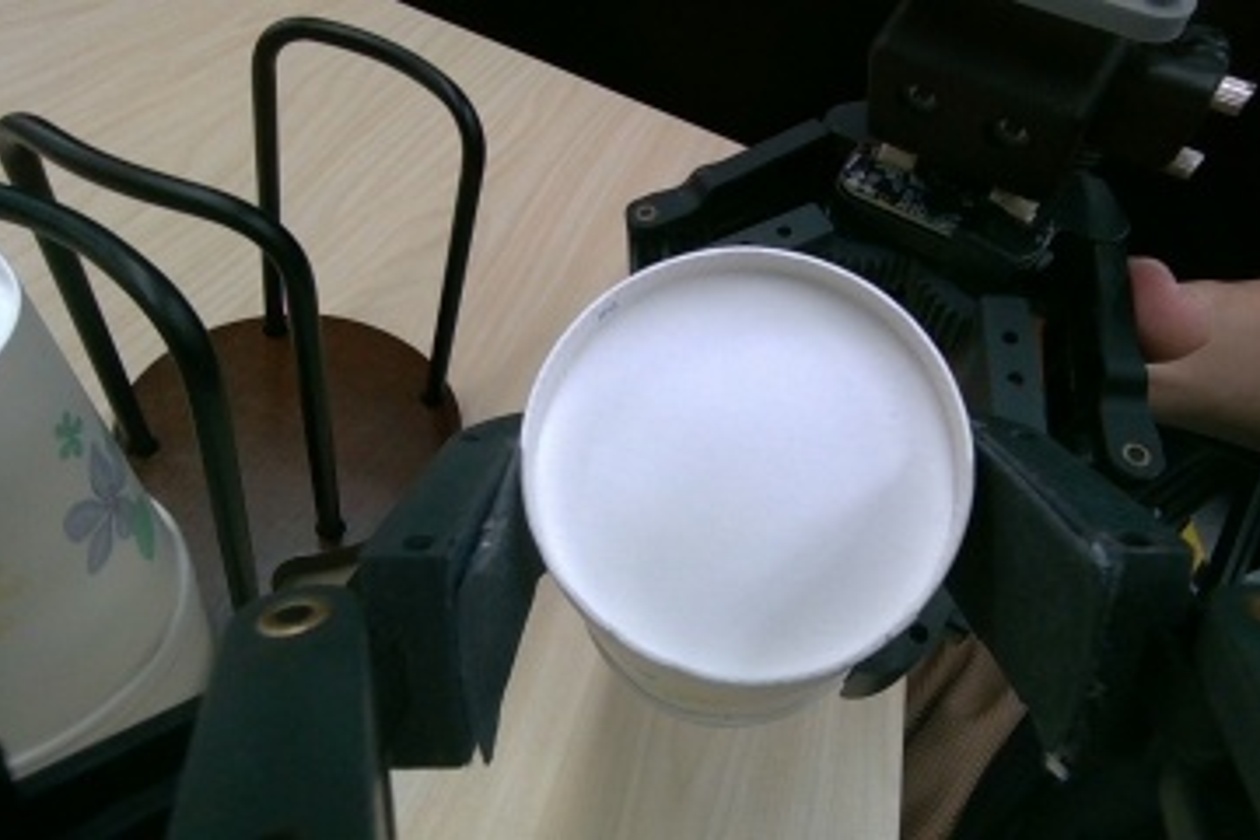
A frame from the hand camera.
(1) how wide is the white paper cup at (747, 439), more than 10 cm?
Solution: nope
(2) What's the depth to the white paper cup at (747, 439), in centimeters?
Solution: 8.6
